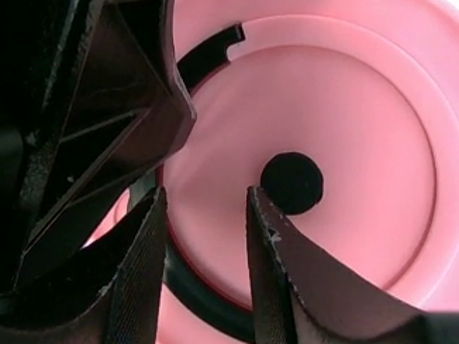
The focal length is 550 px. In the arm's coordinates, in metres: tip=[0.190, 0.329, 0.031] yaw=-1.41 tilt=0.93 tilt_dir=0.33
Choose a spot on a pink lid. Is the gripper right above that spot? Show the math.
Pink lid: pixel (356, 74)
Where the gripper would land: (206, 199)
Offset right in the picture ≈ 0.041 m
Offset up in the picture ≈ 0.035 m
Picture right, in the arm's axes = (cos(yaw), sin(yaw)) = (cos(-1.41), sin(-1.41)) = (0.160, -0.987)
Picture up, in the arm's axes = (-sin(yaw), cos(yaw)) = (0.987, 0.160)
Move = offset right × picture right + offset up × picture up = 0.041 × (0.160, -0.987) + 0.035 × (0.987, 0.160) = (0.041, -0.035) m
Goal = tip + move = (0.190, 0.329) + (0.041, -0.035) = (0.231, 0.294) m
Distance to move = √(0.041² + (-0.035)²) = 0.054 m
Lined up (within 0.02 m)? 0.054 ≥ 0.02, so no
